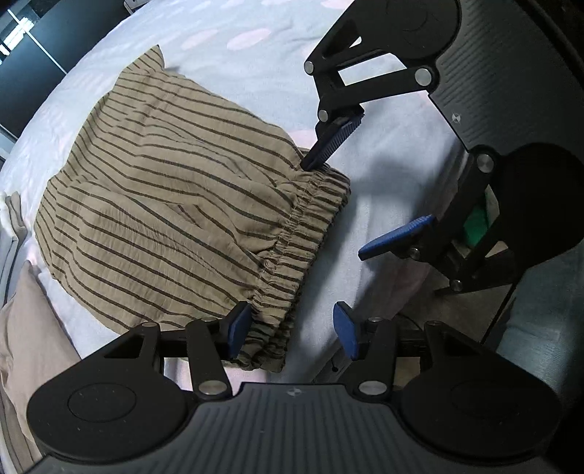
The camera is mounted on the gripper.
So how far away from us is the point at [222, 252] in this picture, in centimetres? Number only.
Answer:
16.5
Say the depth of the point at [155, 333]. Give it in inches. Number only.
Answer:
3.2
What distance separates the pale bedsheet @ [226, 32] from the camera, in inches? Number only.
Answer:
14.1
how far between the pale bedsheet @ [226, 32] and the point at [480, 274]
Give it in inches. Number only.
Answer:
19.6
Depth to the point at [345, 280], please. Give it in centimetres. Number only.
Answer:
17.6
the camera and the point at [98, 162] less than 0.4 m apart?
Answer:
yes
